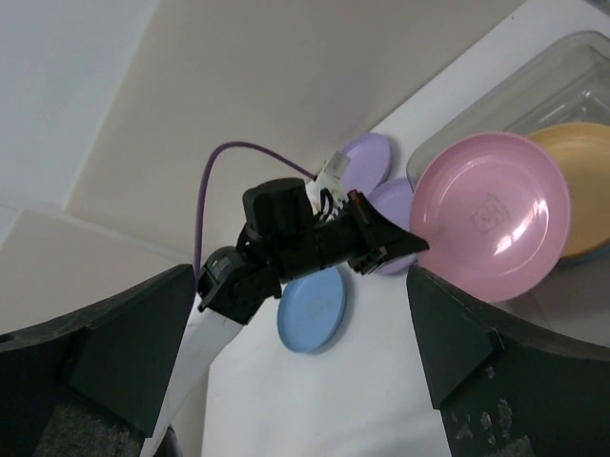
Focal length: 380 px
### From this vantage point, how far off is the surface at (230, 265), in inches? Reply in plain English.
The distance between the lens and the surface at (230, 265) is 15.8 inches.

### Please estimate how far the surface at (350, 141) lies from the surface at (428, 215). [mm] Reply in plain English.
The straight-line distance between the surface at (350, 141) and the surface at (428, 215) is 494 millimeters.

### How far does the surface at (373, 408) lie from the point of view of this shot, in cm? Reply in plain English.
The distance from the camera to the surface at (373, 408) is 59.1 centimeters.

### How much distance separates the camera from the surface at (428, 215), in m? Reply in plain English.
The camera is separated from the surface at (428, 215) by 0.508 meters.

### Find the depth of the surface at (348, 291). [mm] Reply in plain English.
In this image, the depth of the surface at (348, 291) is roughly 739 millimeters.

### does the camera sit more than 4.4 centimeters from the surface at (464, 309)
yes

